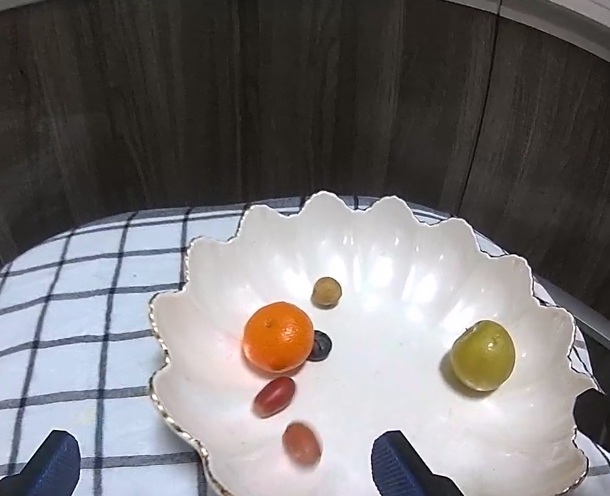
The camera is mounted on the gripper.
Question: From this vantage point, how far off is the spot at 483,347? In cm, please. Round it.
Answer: around 24 cm

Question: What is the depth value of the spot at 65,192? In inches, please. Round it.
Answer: around 17 in

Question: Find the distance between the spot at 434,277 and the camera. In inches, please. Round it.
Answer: around 13 in

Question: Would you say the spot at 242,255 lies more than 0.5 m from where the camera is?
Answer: no

